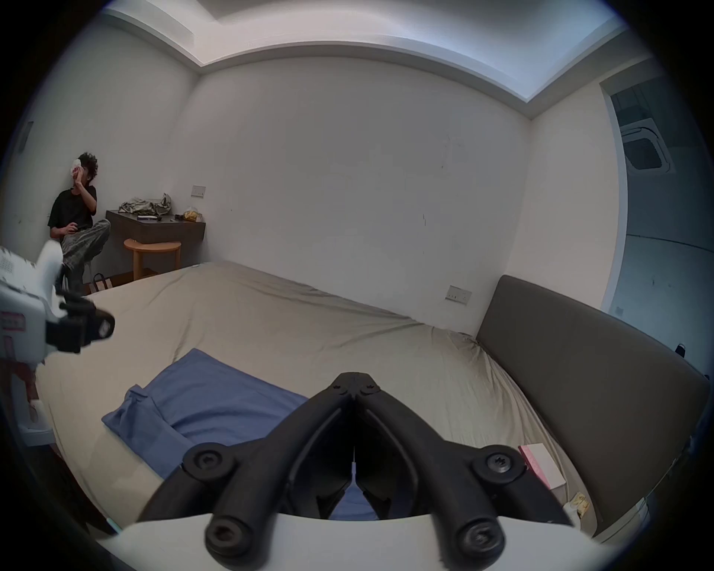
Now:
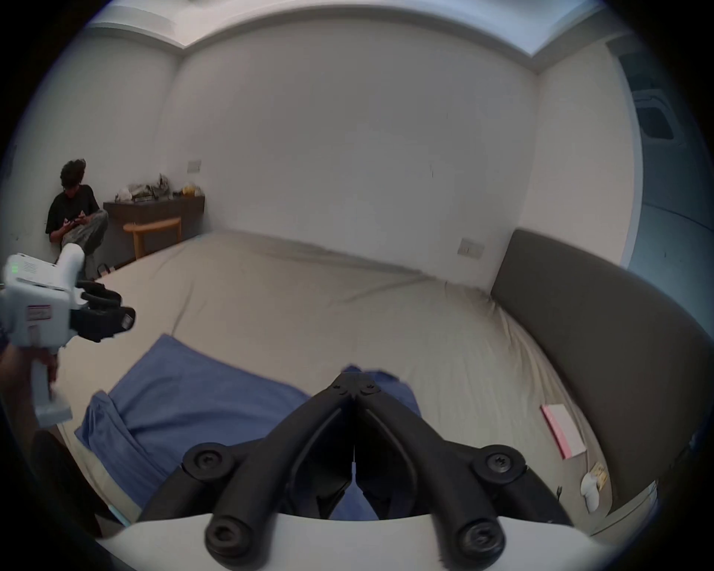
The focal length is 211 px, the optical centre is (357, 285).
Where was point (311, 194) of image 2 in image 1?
[308, 236]
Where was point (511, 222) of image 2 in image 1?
[498, 269]
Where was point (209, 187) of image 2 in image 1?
[211, 216]
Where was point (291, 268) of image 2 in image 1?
[286, 308]
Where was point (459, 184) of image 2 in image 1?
[450, 234]
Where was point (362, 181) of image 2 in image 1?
[358, 227]
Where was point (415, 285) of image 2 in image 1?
[403, 330]
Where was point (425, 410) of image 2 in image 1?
hidden
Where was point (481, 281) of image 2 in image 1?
[466, 327]
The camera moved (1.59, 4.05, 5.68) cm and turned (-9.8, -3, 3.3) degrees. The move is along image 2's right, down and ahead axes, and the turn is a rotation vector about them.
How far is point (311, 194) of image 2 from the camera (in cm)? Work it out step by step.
Match in image 1: (308, 236)
Lens distortion: small
Corrected for the turn = (308, 236) rotated by (9.8, 3, -3.3) degrees = (313, 200)
Parallax in y = 200 - 194 = 6 px, too small to triangulate
Estimated depth: about 123.6 cm
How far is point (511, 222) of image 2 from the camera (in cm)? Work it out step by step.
Match in image 1: (498, 269)
Lens distortion: too large to triangulate
Estimated depth: about 111.3 cm
